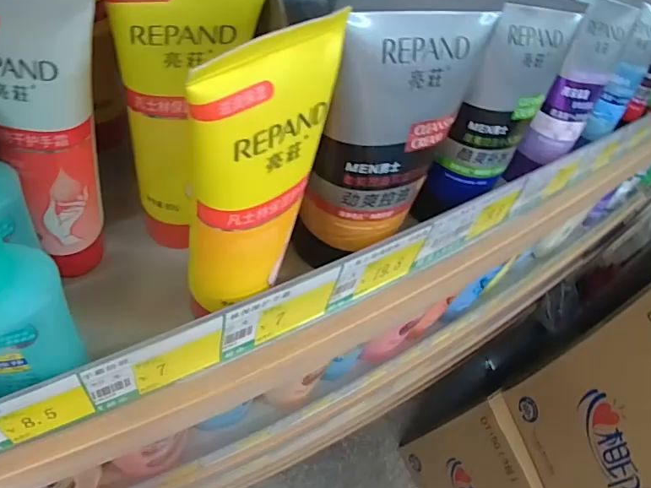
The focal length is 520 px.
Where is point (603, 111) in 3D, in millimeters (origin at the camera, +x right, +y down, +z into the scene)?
(207, -94, 326)

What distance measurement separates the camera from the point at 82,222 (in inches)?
7.30

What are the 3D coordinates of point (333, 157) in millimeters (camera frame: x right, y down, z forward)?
(4, -33, 196)

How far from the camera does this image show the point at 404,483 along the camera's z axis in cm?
146.4

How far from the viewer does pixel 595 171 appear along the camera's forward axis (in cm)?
35.0

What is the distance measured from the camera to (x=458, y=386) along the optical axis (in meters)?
1.830

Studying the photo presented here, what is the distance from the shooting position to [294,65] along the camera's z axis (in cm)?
12.7

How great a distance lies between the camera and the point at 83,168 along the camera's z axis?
16.6 cm

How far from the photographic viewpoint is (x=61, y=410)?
0.166 meters

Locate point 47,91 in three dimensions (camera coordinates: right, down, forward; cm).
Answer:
(-7.9, -4.7, 13.2)

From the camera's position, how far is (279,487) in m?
1.379

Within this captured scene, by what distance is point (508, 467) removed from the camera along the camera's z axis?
3.655ft
